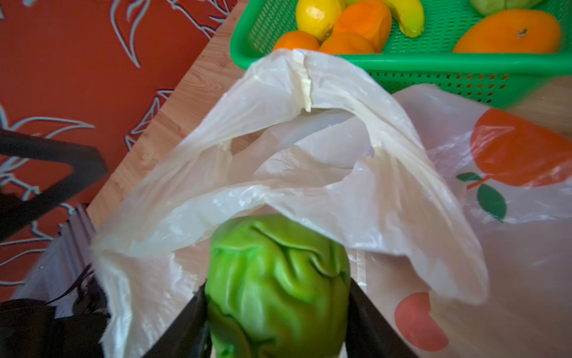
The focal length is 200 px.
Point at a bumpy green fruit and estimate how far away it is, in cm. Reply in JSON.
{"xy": [276, 279], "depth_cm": 6.8}
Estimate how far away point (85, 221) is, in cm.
44.0
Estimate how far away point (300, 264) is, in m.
0.070
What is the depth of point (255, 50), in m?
0.309
